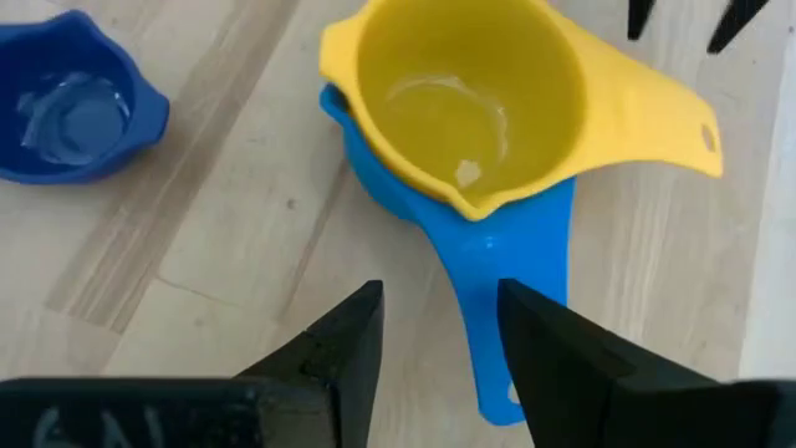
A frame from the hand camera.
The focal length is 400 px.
Which way would you flick the light-blue handle @ (510,247), left or right from the camera's view, to shrink its gap to the small dark-blue cup @ (83,111)? Return JSON. -> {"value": "left"}
Treated as a south-up map, would the light-blue handle @ (510,247) lie to the north of the yellow plastic measuring cup @ (501,103)? Return JSON. -> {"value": "yes"}
If someone pokes the left side of the light-blue handle @ (510,247) from the camera's perspective, does it slide closer or farther with respect to the small dark-blue cup @ (83,111)? Return JSON. -> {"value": "farther"}
If y coordinates were measured upward from the bottom edge of the photo, which of the yellow plastic measuring cup @ (501,103) or the light-blue handle @ (510,247) would have the smaller y? Return JSON. -> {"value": "the light-blue handle"}
